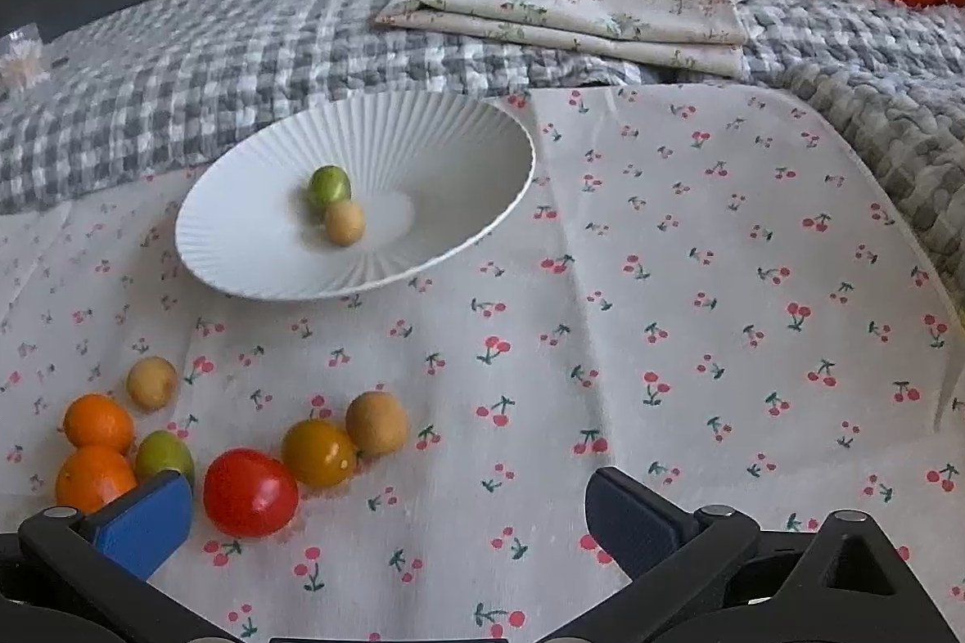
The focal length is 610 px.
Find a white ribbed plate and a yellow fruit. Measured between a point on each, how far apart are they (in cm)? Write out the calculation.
White ribbed plate: at (437, 169), depth ≈ 38.5 cm
Yellow fruit: at (373, 420), depth ≈ 25.2 cm
Offset across the image ≈ 14.5 cm
Depth offset = 38.5 − 25.2 = 13.3 cm
Total distance = √(offset across the image² + depth offset²) = √(14.5² + 13.3²) = 19.7 cm
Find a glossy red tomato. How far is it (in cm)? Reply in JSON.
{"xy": [250, 491], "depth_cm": 23.0}
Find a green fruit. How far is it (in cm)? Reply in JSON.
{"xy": [160, 450], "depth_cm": 26.0}
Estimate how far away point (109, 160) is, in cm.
48.6
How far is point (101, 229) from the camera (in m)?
0.459
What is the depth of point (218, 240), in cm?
35.2
